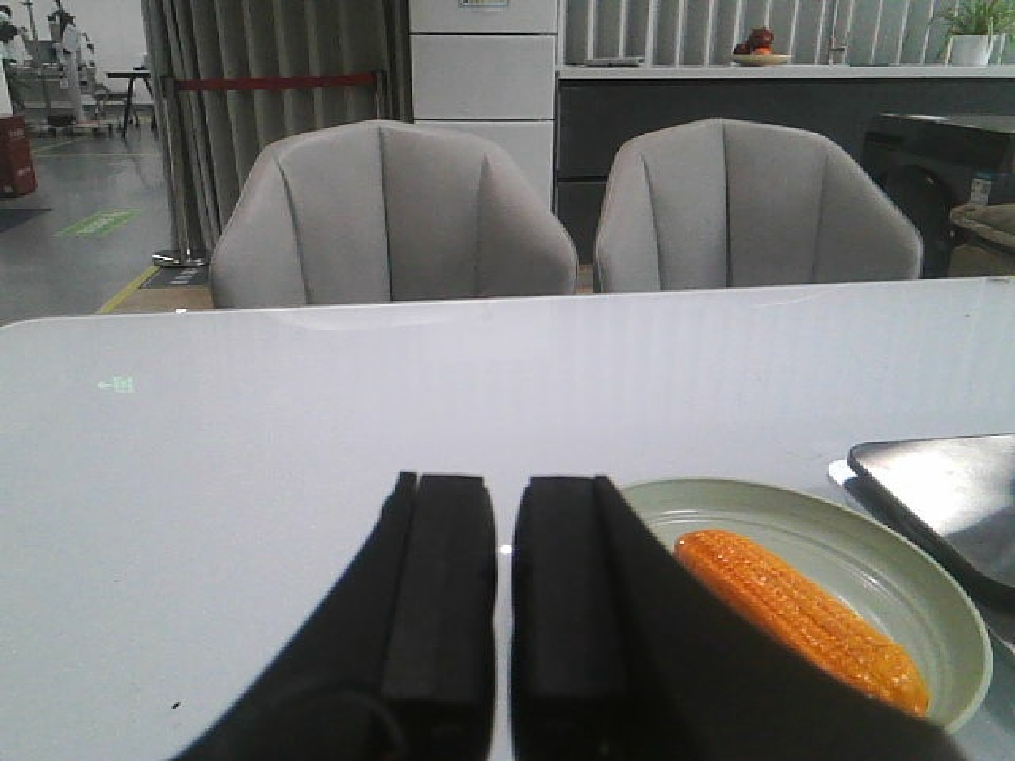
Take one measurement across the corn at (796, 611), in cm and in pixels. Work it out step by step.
Actual size ≈ 12.5 cm
Edge pixels: (686, 534), (927, 704)
Size in pixels = √((927 − 686)² + (704 − 534)²) = 295 px
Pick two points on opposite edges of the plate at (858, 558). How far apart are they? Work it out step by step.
Actual size ≈ 17.6 cm
Edge pixels: (688, 479), (991, 677)
Size in pixels = √((991 − 688)² + (677 − 479)²) = 362 px
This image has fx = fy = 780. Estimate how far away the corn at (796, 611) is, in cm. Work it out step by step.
Distance from the camera = focal length × actual size / size in pixels = 780 × 12.5 / 295 = 33.1 cm
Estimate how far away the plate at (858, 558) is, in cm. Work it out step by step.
Distance from the camera = focal length × actual size / size in pixels = 780 × 17.6 / 362 = 37.9 cm
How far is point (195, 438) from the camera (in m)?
0.571
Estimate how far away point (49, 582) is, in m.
0.417
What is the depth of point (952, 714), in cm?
30.3
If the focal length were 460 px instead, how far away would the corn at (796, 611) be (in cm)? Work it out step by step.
Distance from the camera = focal length × actual size / size in pixels = 460 × 12.5 / 295 = 19.5 cm
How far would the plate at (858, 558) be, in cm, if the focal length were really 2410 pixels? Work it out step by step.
Distance from the camera = focal length × actual size / size in pixels = 2410 × 17.6 / 362 = 117.2 cm
